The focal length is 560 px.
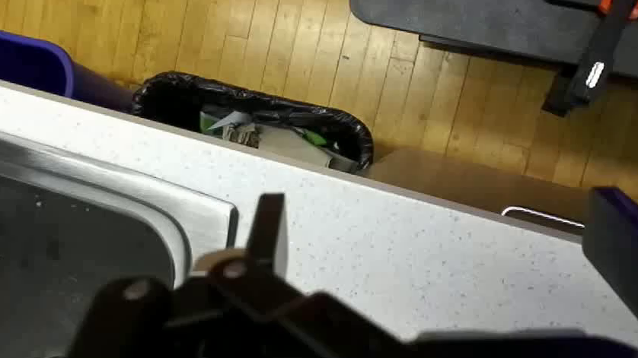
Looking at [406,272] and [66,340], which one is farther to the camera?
[66,340]

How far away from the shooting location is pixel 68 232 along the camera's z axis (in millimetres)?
604

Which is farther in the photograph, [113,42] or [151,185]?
[113,42]

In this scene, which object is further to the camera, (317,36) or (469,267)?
(317,36)

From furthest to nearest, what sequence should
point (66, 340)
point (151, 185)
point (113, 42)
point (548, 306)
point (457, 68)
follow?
point (113, 42) → point (457, 68) → point (66, 340) → point (151, 185) → point (548, 306)

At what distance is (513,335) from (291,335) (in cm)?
35.3

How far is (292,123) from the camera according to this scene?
884mm

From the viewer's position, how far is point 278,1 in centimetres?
120.4

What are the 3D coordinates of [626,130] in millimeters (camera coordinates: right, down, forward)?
(593, -94, 1060)

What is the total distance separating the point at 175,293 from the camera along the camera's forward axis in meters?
0.119

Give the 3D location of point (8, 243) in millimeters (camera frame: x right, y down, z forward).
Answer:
(-340, 71, 624)

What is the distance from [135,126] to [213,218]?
10.7 cm

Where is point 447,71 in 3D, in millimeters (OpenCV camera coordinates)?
(263, -222, 1130)

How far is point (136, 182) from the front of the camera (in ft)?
1.537

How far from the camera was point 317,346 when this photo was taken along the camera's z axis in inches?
3.43

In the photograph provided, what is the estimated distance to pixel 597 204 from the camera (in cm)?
15.3

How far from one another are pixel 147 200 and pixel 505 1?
0.328m

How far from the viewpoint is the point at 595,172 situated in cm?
108.2

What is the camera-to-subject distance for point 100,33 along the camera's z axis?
4.325 feet

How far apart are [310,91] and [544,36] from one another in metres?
0.815

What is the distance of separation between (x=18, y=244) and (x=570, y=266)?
21.88 inches

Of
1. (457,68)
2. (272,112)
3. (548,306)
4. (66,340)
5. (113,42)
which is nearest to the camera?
(548,306)

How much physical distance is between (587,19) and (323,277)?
27.9 centimetres
